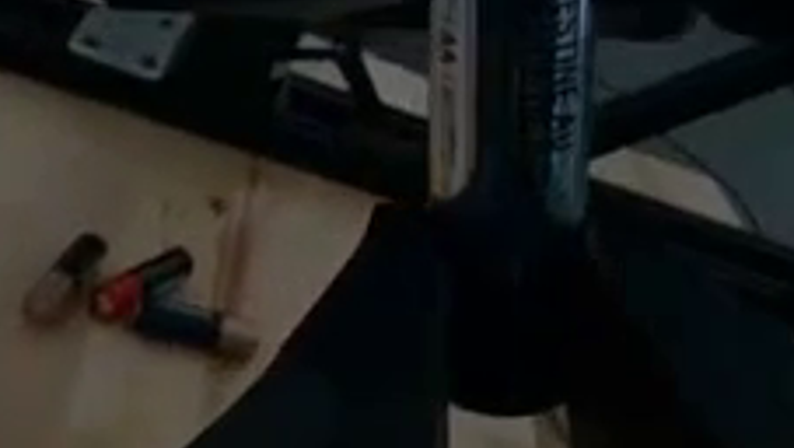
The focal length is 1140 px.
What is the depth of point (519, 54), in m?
0.093
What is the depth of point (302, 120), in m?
0.606
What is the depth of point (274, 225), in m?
0.536
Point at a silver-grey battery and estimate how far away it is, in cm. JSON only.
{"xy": [515, 36], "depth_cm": 9.3}
